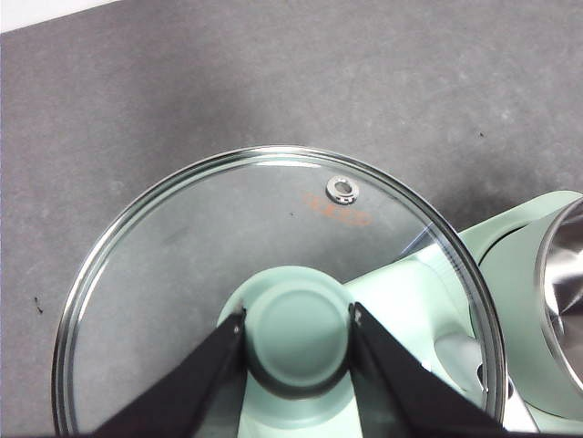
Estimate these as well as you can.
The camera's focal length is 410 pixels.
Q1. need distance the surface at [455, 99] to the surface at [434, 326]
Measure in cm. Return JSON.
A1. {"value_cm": 27.1}

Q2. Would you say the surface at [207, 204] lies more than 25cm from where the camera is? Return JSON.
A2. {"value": true}

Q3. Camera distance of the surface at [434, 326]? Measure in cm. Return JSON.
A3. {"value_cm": 29.1}

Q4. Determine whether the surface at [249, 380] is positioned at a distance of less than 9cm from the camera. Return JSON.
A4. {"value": false}

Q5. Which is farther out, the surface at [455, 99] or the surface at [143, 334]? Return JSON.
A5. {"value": "surface at [455, 99]"}

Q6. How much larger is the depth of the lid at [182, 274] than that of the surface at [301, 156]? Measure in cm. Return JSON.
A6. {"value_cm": 20.4}

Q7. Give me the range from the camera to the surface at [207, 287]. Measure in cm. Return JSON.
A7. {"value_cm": 37.1}

